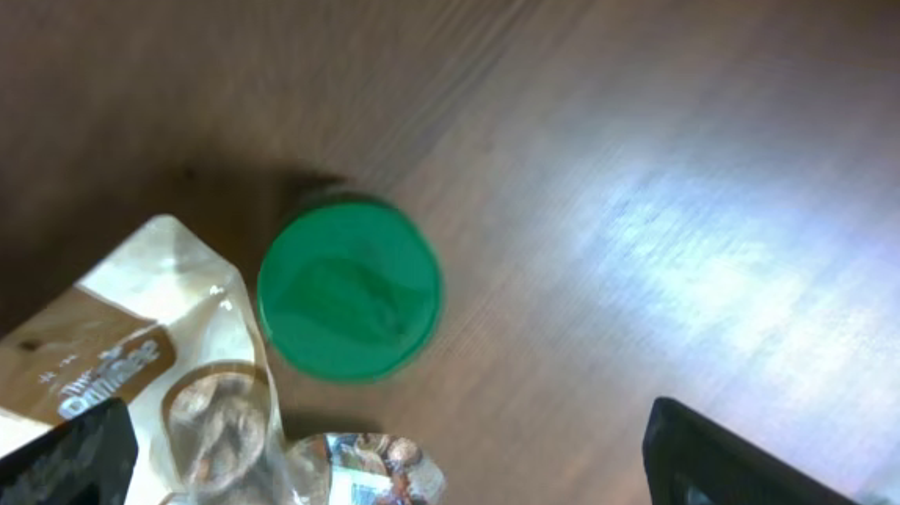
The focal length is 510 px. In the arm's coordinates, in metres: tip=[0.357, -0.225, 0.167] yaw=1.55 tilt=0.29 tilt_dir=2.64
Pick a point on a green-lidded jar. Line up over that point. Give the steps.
Green-lidded jar: at (352, 279)
Spot straight below the gripper: (361, 294)
Error right in the image ≈ -0.003 m
Error up in the image ≈ 0.006 m
Image right, in the arm's axes = (cos(yaw), sin(yaw)) = (cos(1.55), sin(1.55)) = (0.021, 1.000)
Image up, in the arm's axes = (-sin(yaw), cos(yaw)) = (-1.000, 0.021)
Move = error right · image right + error up · image up = -0.003 · (0.021, 1.000) + 0.006 · (-1.000, 0.021) = (-0.006, -0.003) m
Goal = tip + move = (0.357, -0.225) + (-0.006, -0.003) = (0.351, -0.228) m
Length of the move = √((-0.006)² + (-0.003)²) = 0.007 m
Already lined up (within 0.02 m)? 0.007 < 0.02, so yes
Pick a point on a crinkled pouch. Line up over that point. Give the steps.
Crinkled pouch: at (145, 339)
Spot straight below the gripper: (361, 294)
Error right in the image ≈ -0.093 m
Error up in the image ≈ -0.034 m
Image right, in the arm's axes = (cos(yaw), sin(yaw)) = (cos(1.55), sin(1.55)) = (0.021, 1.000)
Image up, in the arm's axes = (-sin(yaw), cos(yaw)) = (-1.000, 0.021)
Move = error right · image right + error up · image up = -0.093 · (0.021, 1.000) + (-0.034) · (-1.000, 0.021) = (0.032, -0.094) m
Goal = tip + move = (0.357, -0.225) + (0.032, -0.094) = (0.389, -0.319) m
Length of the move = √(0.032² + (-0.094)²) = 0.099 m
Already lined up (within 0.02 m)? 0.099 ≥ 0.02, so no
